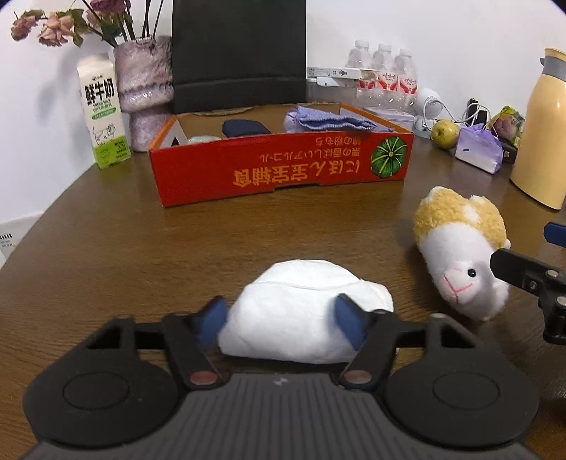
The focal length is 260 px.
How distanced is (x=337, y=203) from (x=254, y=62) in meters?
0.333

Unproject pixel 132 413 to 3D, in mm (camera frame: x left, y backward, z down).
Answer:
(33, -41, 39)

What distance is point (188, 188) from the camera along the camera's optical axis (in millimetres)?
275

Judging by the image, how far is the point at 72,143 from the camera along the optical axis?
516mm

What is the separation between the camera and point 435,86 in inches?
22.08

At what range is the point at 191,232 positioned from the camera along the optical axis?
0.808 feet

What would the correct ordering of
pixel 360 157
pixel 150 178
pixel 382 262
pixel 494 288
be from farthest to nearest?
pixel 150 178
pixel 360 157
pixel 382 262
pixel 494 288

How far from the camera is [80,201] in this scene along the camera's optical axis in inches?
12.45

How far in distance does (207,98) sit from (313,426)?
0.518 meters

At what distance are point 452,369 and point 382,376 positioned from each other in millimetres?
20

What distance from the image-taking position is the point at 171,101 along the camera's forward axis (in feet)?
1.474

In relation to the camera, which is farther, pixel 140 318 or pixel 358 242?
pixel 358 242

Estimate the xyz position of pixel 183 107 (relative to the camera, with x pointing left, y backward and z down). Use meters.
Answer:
(0.189, -0.439, -0.247)

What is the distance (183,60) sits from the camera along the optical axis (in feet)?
1.277

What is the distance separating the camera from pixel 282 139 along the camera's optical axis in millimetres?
268

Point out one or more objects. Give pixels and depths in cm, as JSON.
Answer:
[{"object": "red cardboard box", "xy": [283, 173], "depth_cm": 29.5}, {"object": "purple cloth", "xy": [329, 120], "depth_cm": 28.1}, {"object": "milk carton", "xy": [103, 109], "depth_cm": 37.2}, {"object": "toy", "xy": [463, 254], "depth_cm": 14.8}]

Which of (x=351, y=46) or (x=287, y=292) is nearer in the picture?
(x=287, y=292)

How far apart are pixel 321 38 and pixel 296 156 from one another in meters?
0.425
